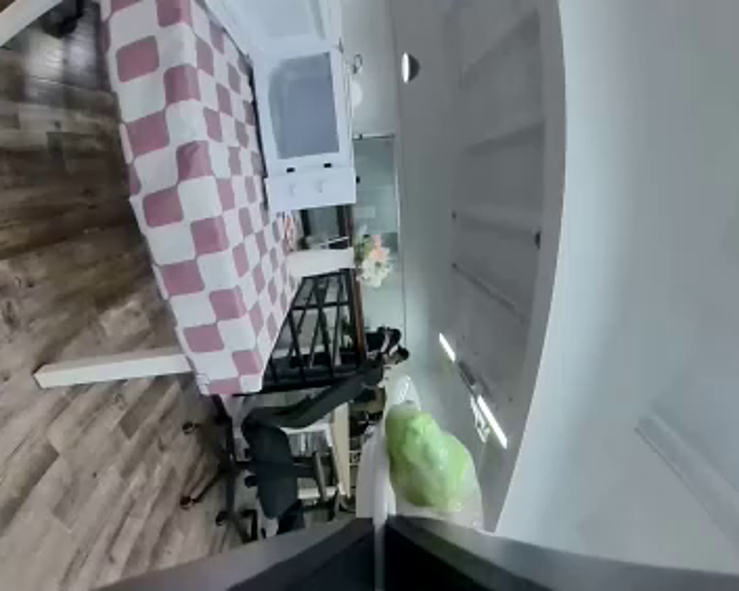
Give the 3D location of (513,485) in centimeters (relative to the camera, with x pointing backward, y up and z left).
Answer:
(-236.6, -166.4, -133.0)

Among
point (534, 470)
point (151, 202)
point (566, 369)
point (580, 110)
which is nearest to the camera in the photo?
point (151, 202)

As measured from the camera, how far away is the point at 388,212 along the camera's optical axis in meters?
6.546

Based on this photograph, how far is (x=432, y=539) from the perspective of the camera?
77mm

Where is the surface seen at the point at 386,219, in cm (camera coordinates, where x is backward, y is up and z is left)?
(-659.4, 158.9, -34.3)

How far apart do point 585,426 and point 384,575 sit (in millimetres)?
2903

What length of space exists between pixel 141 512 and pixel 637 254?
3035mm

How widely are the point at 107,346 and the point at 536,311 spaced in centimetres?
234.5

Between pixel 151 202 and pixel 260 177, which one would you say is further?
pixel 260 177

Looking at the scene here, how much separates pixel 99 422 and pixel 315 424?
1.246 meters

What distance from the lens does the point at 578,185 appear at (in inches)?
63.58

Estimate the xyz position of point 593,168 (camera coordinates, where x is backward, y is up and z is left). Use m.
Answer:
(-1.585, 0.770, -1.256)

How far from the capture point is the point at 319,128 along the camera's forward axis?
857 millimetres

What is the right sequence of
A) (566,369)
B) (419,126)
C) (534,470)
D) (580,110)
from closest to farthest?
1. (580,110)
2. (566,369)
3. (534,470)
4. (419,126)

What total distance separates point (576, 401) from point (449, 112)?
507.9 centimetres

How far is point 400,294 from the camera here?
6.702 m

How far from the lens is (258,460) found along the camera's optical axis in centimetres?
137.4

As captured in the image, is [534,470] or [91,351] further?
[534,470]

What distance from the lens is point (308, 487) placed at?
1886 millimetres

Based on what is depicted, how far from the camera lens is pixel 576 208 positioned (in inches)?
65.22

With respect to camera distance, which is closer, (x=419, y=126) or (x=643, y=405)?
(x=643, y=405)

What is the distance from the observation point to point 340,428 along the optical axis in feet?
6.995

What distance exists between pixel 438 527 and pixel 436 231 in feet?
20.470
